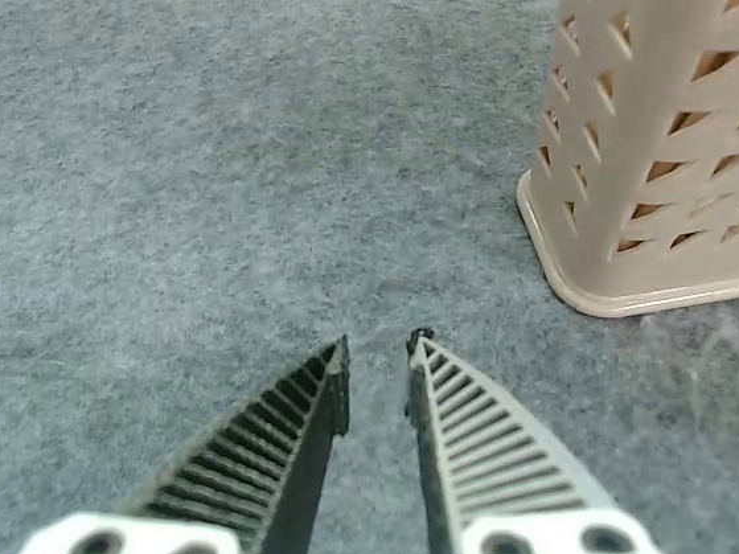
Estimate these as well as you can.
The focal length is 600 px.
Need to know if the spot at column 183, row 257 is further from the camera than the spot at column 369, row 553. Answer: yes
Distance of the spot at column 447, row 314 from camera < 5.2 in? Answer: no
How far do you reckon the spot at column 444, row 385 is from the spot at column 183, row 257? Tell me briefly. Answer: Just about 5.8 in.
